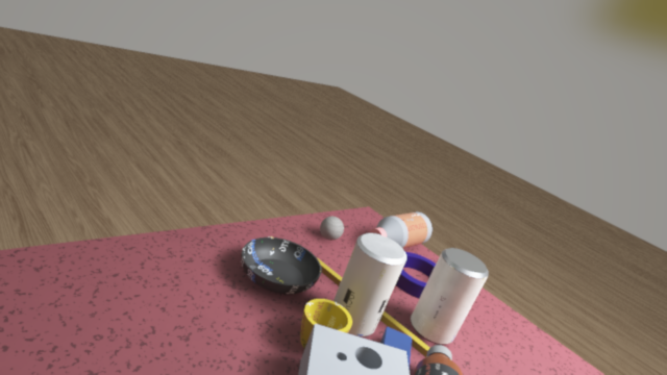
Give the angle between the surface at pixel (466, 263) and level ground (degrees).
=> 0°
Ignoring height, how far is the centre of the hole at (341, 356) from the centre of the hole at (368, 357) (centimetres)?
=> 3.1 cm
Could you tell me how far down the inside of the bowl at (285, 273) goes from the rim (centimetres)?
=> 2.7 cm
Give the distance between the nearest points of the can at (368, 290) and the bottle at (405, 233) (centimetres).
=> 16.8 cm
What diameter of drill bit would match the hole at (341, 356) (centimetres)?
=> 1.2 cm
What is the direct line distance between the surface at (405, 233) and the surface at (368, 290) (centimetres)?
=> 27.2 cm
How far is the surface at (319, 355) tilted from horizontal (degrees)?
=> 0°
